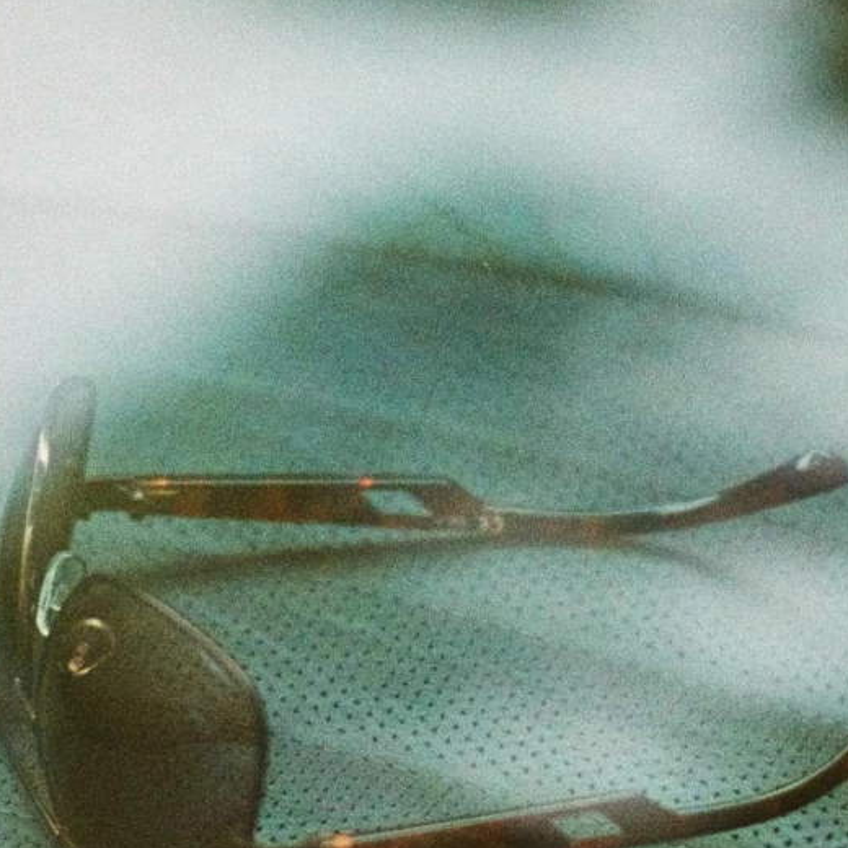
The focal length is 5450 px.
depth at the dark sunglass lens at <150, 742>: 0.880 m.
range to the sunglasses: 0.876 m.
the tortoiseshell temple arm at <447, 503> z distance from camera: 0.878 m.
